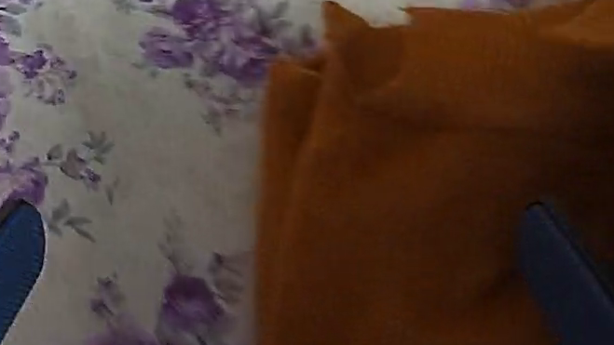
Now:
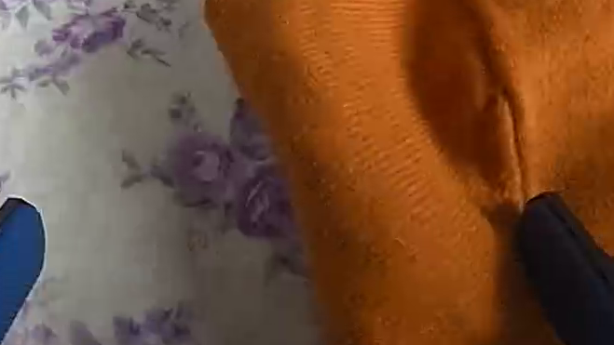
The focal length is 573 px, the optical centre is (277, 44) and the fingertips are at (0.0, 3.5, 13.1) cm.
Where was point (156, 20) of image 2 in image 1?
[83, 175]
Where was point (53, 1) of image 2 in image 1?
out of view
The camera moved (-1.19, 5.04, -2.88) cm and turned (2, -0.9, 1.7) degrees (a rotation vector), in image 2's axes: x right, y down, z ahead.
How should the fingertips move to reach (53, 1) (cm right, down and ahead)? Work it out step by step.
Match in image 1: out of view, so can't triangulate
Estimated depth ≈ 17.3 cm
Right of the camera ≈ -7.2 cm
Down from the camera ≈ -1.4 cm
From the fingertips = (right, down, depth) − fingertips = (-7.2, -1.4, 17.3) − (0.0, 3.5, 13.1) = (-7.2, -4.9, 4.2) cm
Between the fingers? no
